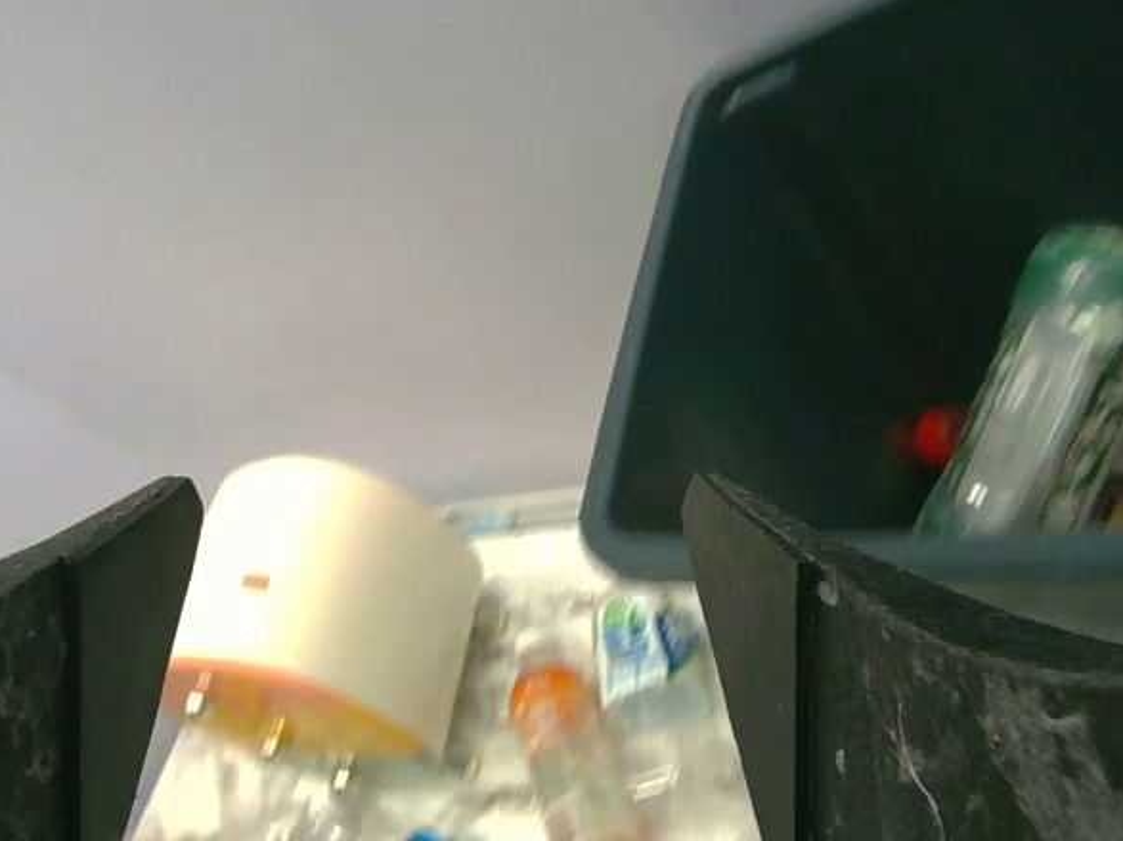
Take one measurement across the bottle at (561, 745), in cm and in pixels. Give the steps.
Actual size ≈ 5.3 cm
Edge pixels: (529, 757), (603, 731)
Size in the image = sqrt((603 - 529)^2 + (757 - 731)^2) = 78 px
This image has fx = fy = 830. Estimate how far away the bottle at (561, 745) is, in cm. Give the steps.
Depth = focal length * actual size / size in the image = 830 * 5.3 / 78 = 56.4 cm
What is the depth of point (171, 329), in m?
0.746
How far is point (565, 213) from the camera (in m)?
0.508
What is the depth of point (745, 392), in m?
0.353
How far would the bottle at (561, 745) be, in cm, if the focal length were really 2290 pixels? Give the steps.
Depth = focal length * actual size / size in the image = 2290 * 5.3 / 78 = 155.6 cm
